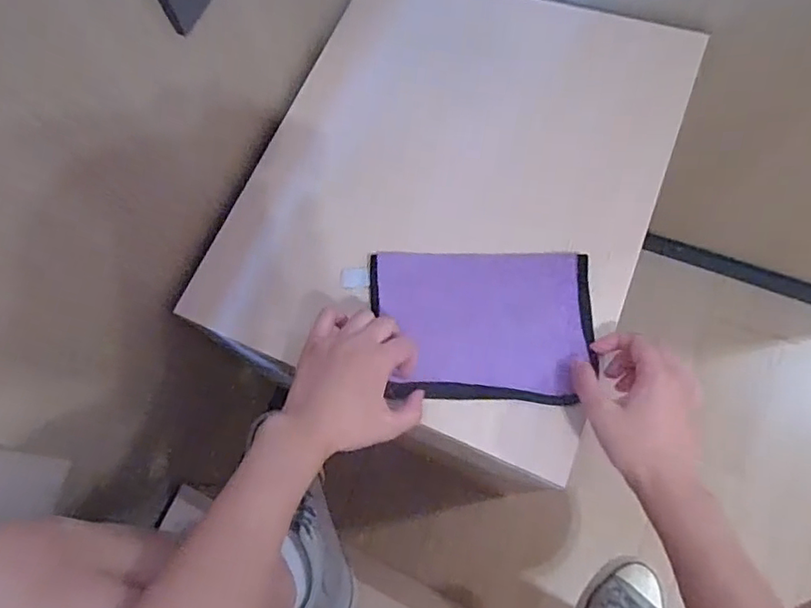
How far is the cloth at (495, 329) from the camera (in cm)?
52.4
